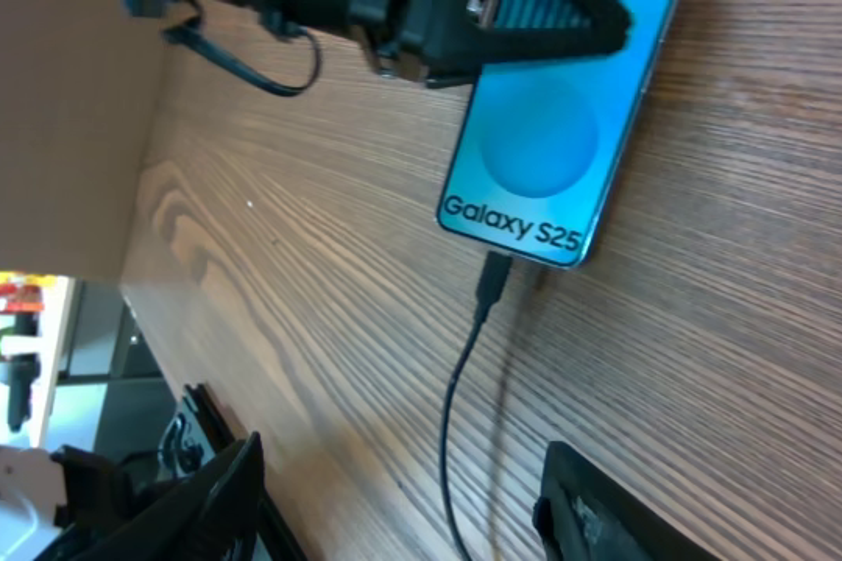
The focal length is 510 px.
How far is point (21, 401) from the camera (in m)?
1.928
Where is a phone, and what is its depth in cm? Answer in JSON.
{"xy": [551, 114], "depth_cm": 22.4}
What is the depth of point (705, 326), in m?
0.187
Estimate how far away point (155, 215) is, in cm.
69.6
